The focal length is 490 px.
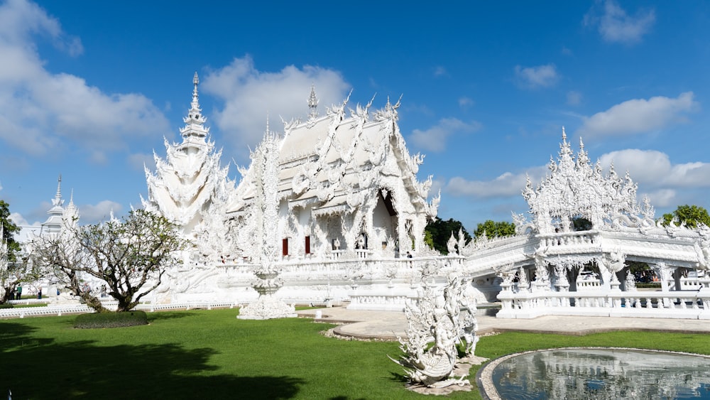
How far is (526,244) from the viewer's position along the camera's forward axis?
20.7m

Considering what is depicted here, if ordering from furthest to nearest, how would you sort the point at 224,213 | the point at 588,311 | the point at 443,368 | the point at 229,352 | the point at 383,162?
1. the point at 224,213
2. the point at 383,162
3. the point at 588,311
4. the point at 229,352
5. the point at 443,368

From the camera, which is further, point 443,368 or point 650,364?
point 650,364

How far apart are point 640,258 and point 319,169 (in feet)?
59.9

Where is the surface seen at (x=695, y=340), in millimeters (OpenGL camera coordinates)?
(6385, -2637, -9242)

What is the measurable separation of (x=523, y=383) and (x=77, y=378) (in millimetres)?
6217

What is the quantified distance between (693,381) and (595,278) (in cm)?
1614

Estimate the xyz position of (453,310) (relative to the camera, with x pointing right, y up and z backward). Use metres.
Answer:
(1.33, -1.49, -6.67)

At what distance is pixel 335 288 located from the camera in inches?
934

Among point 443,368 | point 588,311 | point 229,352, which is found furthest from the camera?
point 588,311

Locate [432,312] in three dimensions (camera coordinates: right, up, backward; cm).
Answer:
(103, -150, -654)

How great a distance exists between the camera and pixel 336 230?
2991 centimetres

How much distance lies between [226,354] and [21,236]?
6937 centimetres

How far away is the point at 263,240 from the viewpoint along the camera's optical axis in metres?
26.8

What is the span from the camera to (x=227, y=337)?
37.4 ft

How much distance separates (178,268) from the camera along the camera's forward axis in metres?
26.7

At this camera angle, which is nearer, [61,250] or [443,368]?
[443,368]

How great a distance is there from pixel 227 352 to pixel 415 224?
22383 millimetres

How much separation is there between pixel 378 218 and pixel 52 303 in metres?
18.2

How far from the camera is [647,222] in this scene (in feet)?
66.2

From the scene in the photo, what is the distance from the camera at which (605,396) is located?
5785mm

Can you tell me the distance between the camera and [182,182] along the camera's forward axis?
3906 centimetres

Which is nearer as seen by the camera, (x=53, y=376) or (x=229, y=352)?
(x=53, y=376)
